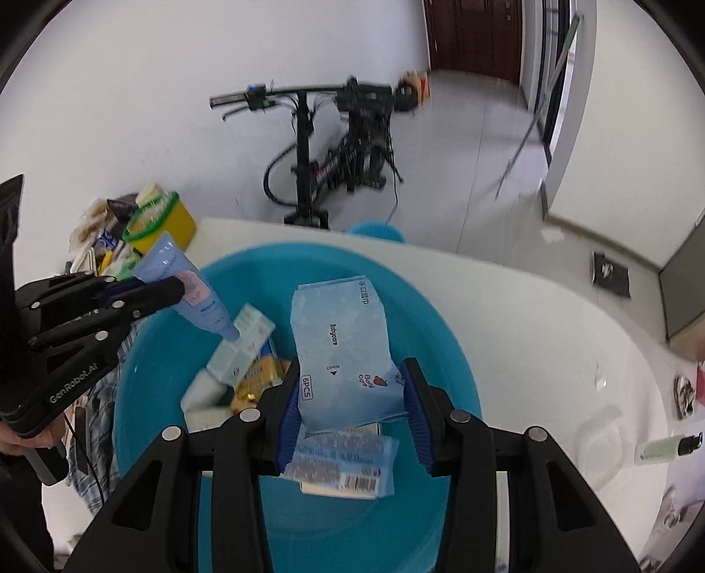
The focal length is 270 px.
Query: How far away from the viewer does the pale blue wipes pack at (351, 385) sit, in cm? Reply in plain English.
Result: The z-distance from the camera to the pale blue wipes pack at (351, 385) is 9.9 centimetres.
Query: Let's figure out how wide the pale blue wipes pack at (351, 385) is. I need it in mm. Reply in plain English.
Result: To fit around the pale blue wipes pack at (351, 385), the fingers should spread 38 millimetres.
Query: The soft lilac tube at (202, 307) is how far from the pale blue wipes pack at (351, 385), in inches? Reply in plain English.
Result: The direct distance between the pale blue wipes pack at (351, 385) and the soft lilac tube at (202, 307) works out to 5.3 inches.
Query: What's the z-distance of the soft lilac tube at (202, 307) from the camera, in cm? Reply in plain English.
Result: The distance between the lens and the soft lilac tube at (202, 307) is 17.5 centimetres.
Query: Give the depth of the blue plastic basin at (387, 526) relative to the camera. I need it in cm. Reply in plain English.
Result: The blue plastic basin at (387, 526) sits 14.8 centimetres from the camera.
